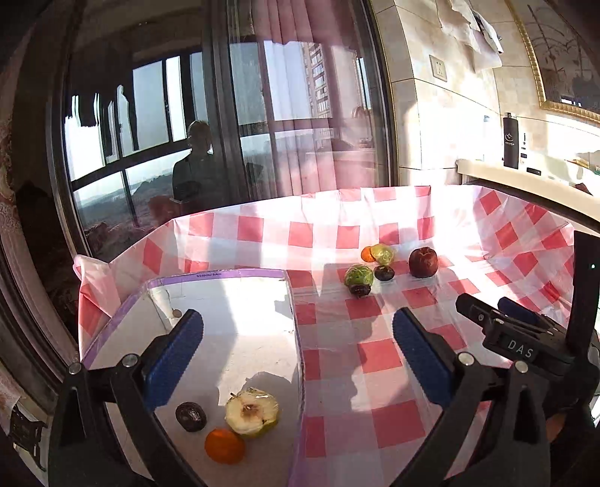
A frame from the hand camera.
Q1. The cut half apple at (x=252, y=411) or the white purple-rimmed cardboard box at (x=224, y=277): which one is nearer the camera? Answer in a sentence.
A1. Of the cut half apple at (x=252, y=411) and the white purple-rimmed cardboard box at (x=224, y=277), the lower depth value goes to the cut half apple.

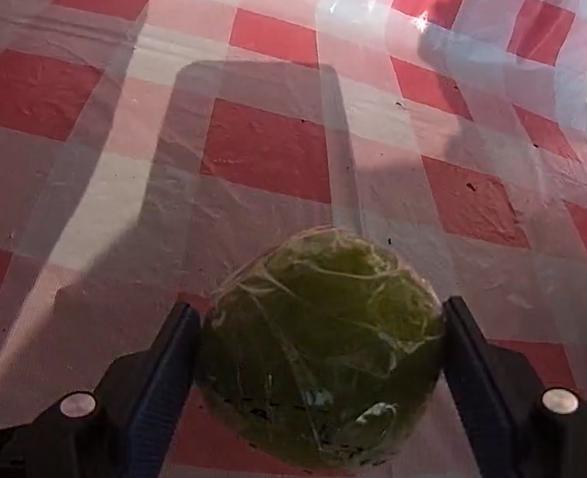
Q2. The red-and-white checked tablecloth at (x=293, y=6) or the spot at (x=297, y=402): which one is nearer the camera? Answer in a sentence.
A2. Of the red-and-white checked tablecloth at (x=293, y=6) and the spot at (x=297, y=402), the lower depth value goes to the spot at (x=297, y=402).

